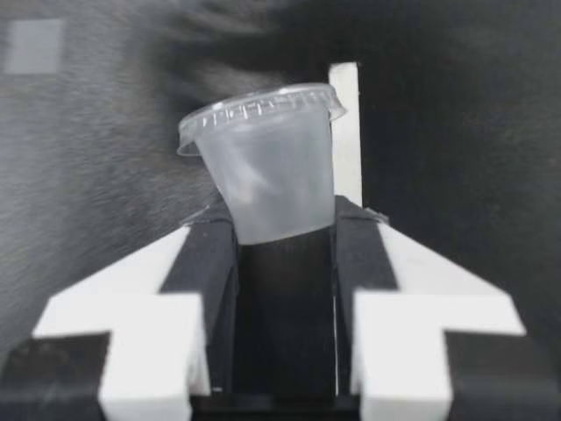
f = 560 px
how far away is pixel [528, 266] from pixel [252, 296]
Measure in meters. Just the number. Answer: 0.081
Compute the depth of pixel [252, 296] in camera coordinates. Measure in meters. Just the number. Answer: 0.165
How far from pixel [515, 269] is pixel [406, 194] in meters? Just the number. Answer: 0.038
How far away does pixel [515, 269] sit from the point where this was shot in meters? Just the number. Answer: 0.162
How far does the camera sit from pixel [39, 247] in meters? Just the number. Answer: 0.172
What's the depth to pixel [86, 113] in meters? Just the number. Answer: 0.182
